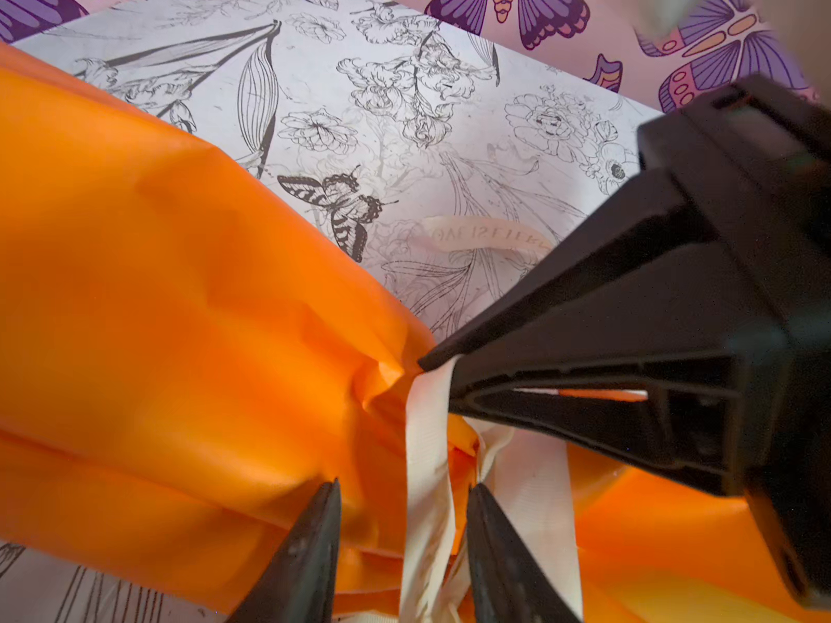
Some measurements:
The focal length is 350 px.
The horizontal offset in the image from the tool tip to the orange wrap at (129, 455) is 6.7 cm to the left.
